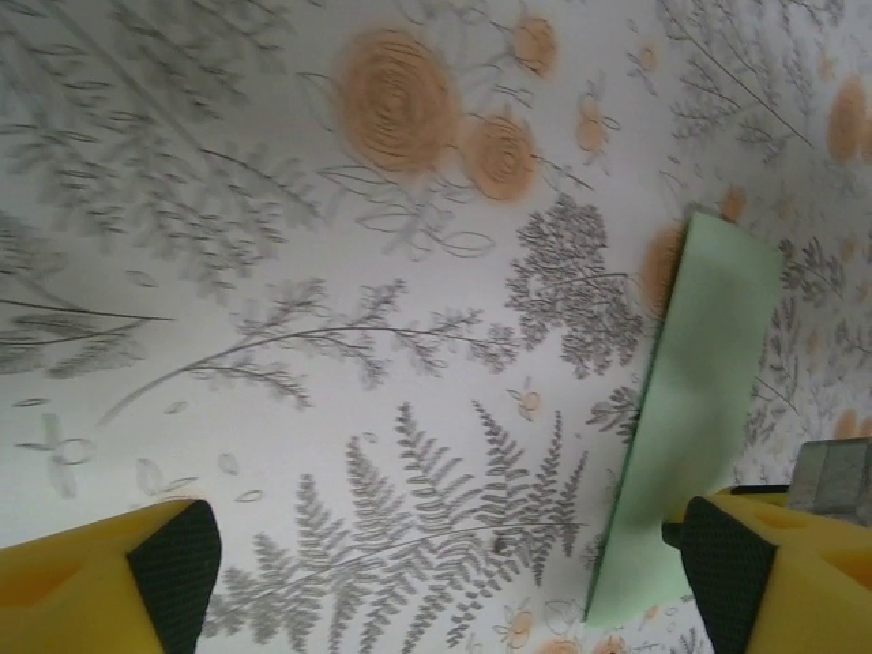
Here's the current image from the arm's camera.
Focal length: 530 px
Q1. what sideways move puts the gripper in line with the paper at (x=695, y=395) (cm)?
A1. right: 12.6

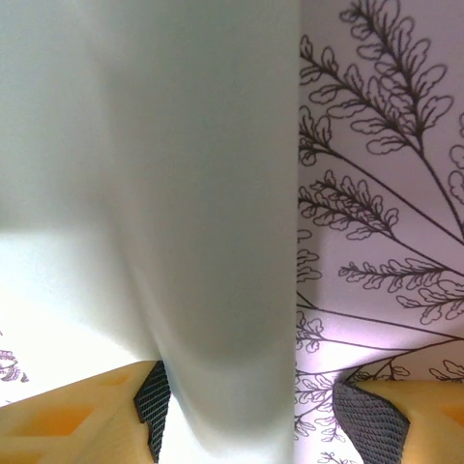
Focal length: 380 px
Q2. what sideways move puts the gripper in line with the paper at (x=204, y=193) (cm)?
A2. left: 1.1

